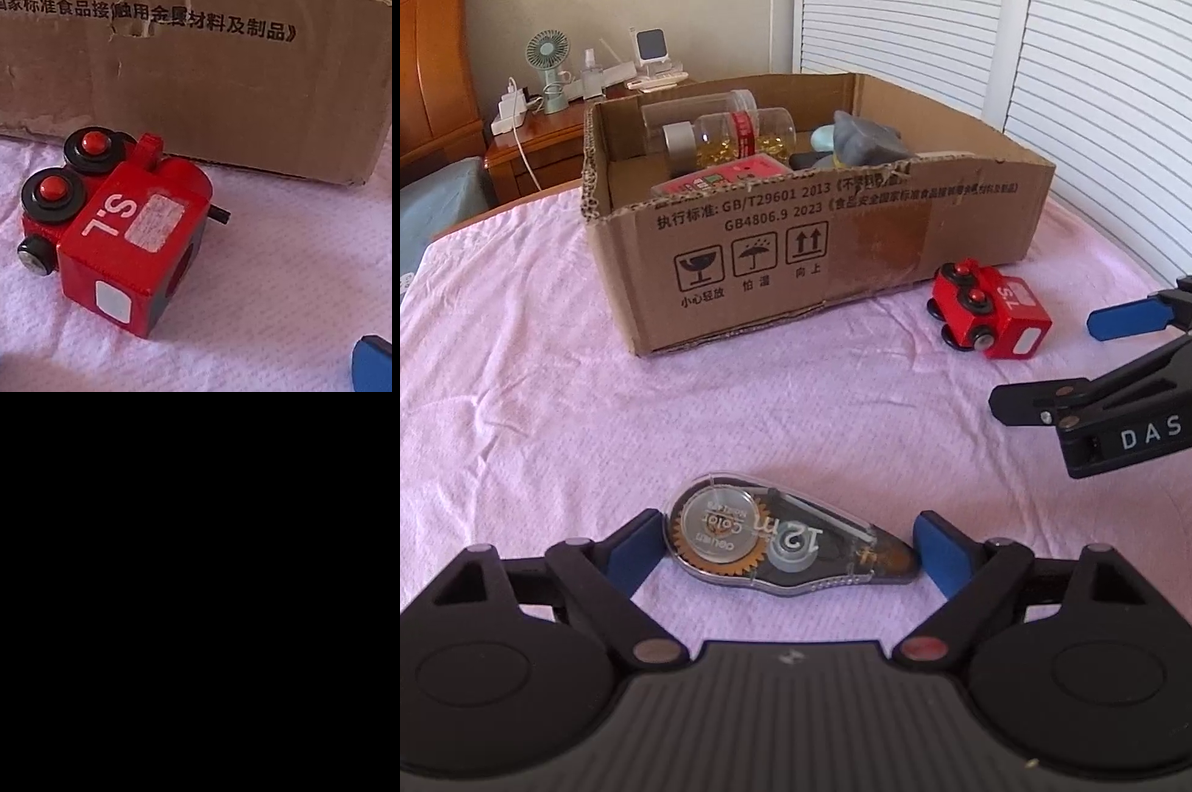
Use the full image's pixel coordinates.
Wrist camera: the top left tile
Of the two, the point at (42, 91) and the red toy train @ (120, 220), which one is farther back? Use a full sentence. Between the point at (42, 91) and the red toy train @ (120, 220), the more distant from the lens is the point at (42, 91).
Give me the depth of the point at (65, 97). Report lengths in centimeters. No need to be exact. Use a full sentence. Measured from the camera, the point at (65, 97) is 18 centimeters away.
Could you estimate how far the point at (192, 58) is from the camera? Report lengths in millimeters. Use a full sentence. In camera coordinates, the point at (192, 58) has a depth of 162 millimeters.
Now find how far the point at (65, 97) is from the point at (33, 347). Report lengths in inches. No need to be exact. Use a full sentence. distance from the point at (33, 347) to the point at (65, 97) is roughly 3 inches
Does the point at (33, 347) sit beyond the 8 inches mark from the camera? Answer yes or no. no
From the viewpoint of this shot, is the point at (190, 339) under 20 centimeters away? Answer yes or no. yes
